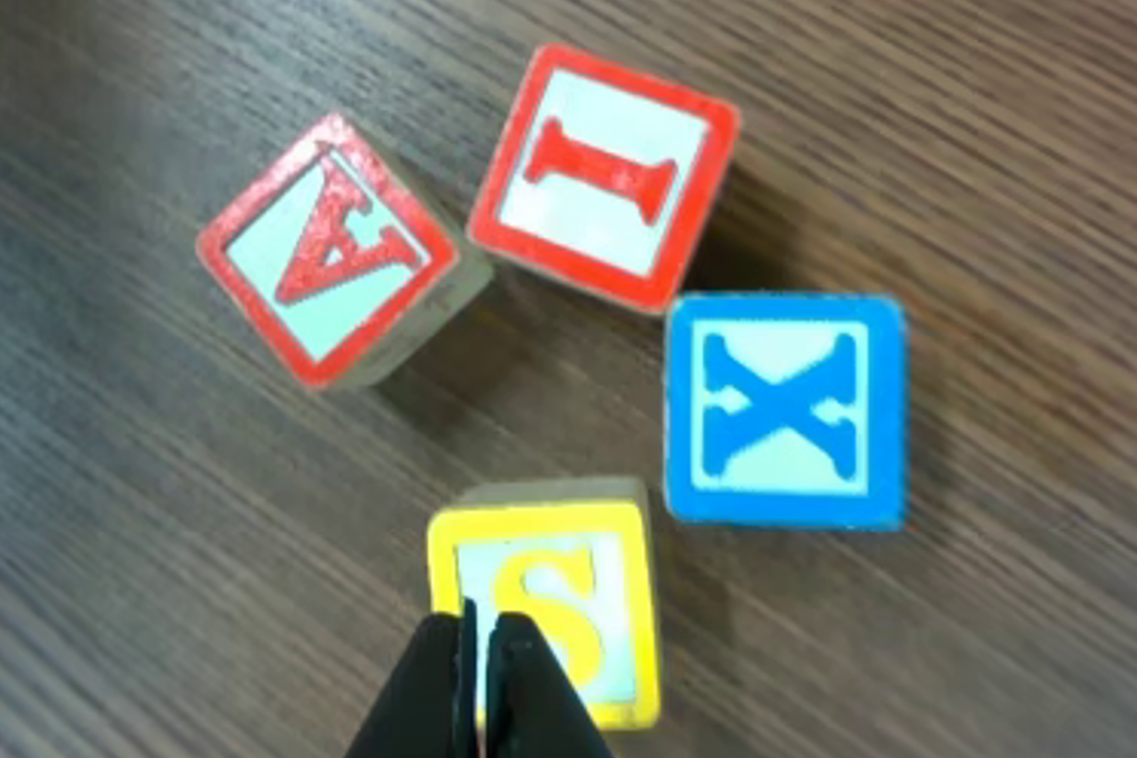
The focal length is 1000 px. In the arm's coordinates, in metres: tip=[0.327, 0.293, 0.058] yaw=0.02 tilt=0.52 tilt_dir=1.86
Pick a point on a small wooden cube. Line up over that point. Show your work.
Small wooden cube: at (539, 545)
Going straight down, the gripper lands at: (524, 576)
Gap right in the picture ≈ 0.002 m
Gap up in the picture ≈ 0.004 m
Picture right, in the arm's axes = (cos(yaw), sin(yaw)) = (cos(0.02), sin(0.02)) = (1.000, 0.020)
Picture up, in the arm's axes = (-sin(yaw), cos(yaw)) = (-0.020, 1.000)
Move = gap right × picture right + gap up × picture up = 0.002 × (1.000, 0.020) + 0.004 × (-0.020, 1.000) = (0.002, 0.004) m
Target = tip + move = (0.327, 0.293) + (0.002, 0.004) = (0.329, 0.297) m
Length of the move = √(0.002² + 0.004²) = 0.004 m
Lined up before the move (within 0.02 m)? 0.004 < 0.02, so yes
